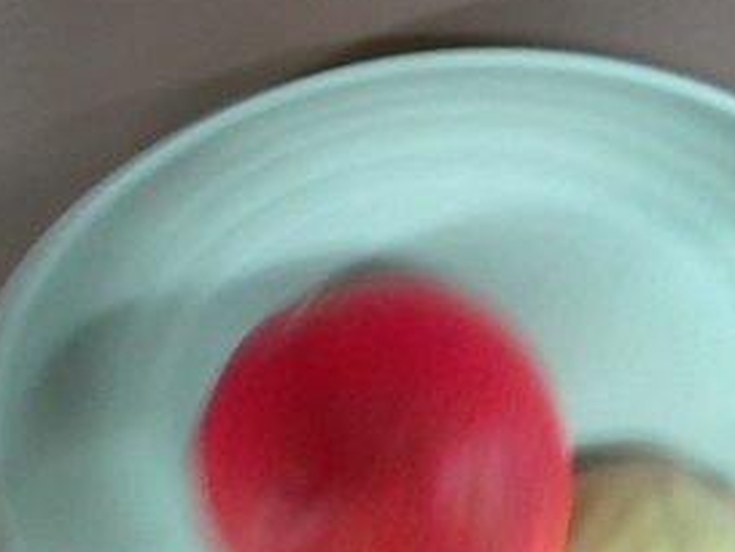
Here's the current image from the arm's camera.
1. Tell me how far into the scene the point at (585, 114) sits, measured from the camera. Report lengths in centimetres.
21.5
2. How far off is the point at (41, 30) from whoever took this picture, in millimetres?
213
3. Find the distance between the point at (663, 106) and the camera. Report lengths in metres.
0.212
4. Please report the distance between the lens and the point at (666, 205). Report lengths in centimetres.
23.0
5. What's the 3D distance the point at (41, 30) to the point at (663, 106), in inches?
5.0
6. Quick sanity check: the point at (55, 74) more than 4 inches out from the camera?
yes
